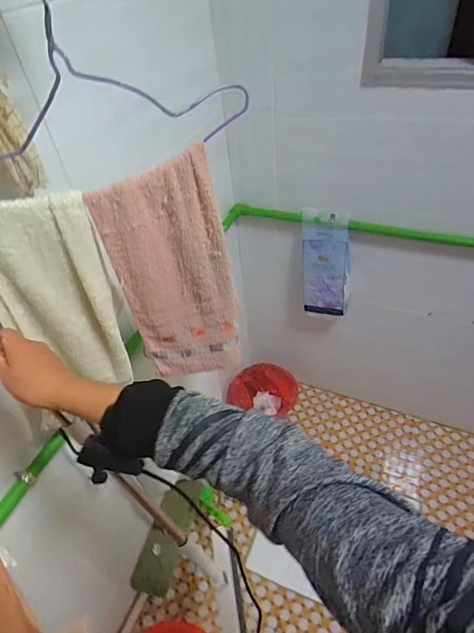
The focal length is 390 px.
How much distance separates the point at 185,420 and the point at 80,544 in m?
0.78

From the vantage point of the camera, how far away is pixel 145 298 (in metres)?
0.57

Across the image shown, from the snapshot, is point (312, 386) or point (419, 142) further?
point (312, 386)

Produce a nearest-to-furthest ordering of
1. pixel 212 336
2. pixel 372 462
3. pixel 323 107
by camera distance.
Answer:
pixel 212 336, pixel 323 107, pixel 372 462

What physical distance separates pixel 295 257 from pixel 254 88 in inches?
21.08

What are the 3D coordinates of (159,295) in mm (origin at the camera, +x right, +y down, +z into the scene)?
(-112, -31, 574)

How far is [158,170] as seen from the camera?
473 mm

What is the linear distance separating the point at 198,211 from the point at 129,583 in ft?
3.70

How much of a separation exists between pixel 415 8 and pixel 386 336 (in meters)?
1.05

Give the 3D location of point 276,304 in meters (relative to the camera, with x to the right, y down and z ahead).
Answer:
(0.163, -0.050, 1.625)

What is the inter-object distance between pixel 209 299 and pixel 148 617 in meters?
1.12

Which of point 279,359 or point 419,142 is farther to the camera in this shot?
point 279,359

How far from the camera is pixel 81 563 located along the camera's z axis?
3.168ft

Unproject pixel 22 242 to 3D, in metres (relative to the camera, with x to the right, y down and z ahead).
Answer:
(-0.259, -0.090, 0.474)

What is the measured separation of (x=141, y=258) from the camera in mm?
527

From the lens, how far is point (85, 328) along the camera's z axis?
580 mm

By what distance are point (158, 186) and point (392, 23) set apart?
1252 millimetres

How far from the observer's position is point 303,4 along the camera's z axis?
890 mm

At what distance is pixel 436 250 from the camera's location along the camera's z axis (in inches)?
49.06

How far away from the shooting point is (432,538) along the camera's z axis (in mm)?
247

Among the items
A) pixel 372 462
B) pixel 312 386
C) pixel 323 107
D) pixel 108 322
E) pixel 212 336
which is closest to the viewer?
pixel 108 322

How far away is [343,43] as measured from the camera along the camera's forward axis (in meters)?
0.90

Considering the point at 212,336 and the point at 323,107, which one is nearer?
the point at 212,336
